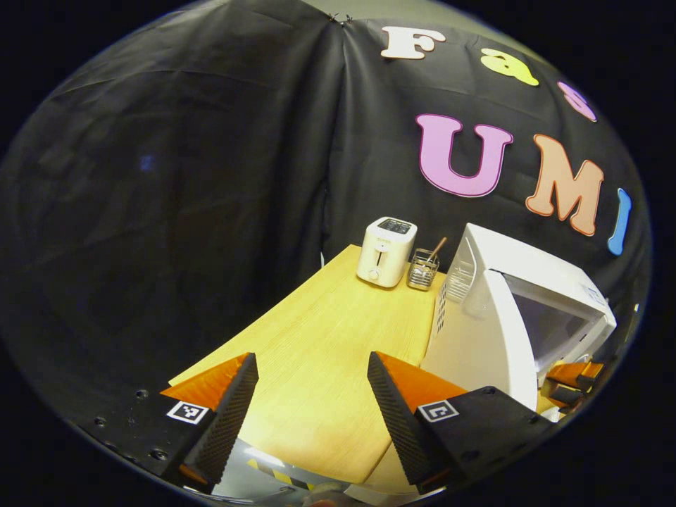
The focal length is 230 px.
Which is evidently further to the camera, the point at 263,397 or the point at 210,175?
the point at 210,175

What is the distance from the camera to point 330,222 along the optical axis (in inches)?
32.59

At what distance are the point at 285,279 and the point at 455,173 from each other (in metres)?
0.729

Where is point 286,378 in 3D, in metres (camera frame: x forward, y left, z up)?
(0.297, 0.076, -0.225)

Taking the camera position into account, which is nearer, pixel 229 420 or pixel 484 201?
pixel 229 420

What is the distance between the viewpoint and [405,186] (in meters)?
0.710

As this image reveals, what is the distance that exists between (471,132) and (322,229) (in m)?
0.681

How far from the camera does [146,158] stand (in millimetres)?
263

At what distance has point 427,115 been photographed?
569 mm

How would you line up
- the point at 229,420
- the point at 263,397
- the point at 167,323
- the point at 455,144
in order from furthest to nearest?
1. the point at 455,144
2. the point at 167,323
3. the point at 263,397
4. the point at 229,420

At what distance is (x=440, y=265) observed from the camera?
29.30 inches

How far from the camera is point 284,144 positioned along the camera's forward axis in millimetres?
567

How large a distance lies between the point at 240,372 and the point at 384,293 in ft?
1.651

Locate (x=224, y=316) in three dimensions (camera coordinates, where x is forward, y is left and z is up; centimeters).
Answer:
(55.8, 31.8, -20.5)

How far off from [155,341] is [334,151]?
0.860 meters

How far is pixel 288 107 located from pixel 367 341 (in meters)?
0.716

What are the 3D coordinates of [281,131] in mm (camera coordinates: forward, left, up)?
(533, 149, 394)

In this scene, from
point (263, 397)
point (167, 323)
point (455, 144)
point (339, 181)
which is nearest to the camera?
point (263, 397)

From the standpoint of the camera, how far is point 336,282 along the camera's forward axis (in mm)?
581

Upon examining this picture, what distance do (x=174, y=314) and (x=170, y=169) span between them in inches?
14.76

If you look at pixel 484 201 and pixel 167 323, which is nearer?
pixel 167 323

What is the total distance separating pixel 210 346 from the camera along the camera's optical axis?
0.532 metres

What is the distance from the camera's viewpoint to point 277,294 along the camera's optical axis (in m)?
0.788
